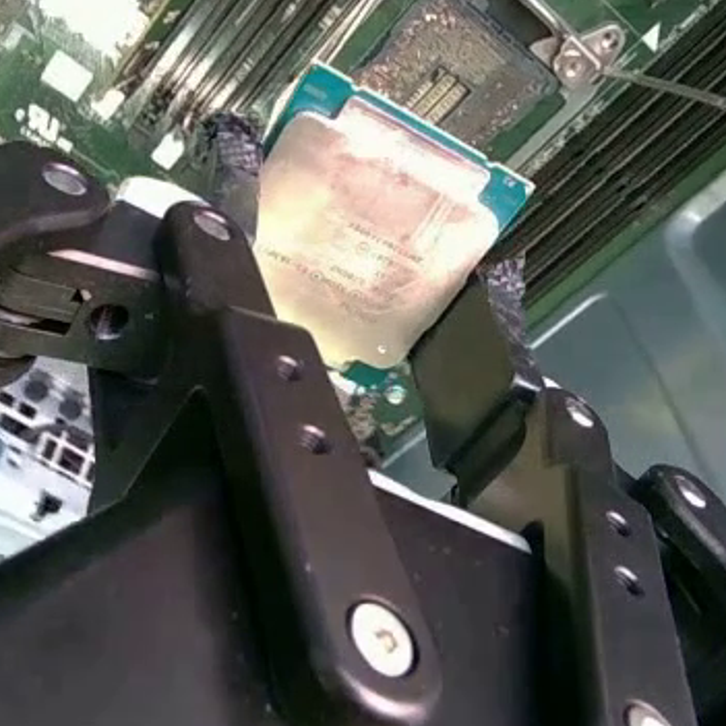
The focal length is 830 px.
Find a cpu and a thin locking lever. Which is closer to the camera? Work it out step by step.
Cpu: pixel (381, 222), depth: about 14.1 cm
Thin locking lever: pixel (687, 92), depth: about 25.0 cm
Depths: 14.1 < 25.0
Closer to the camera: cpu
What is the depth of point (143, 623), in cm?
6.1
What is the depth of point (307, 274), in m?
0.15
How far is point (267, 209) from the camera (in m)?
0.14
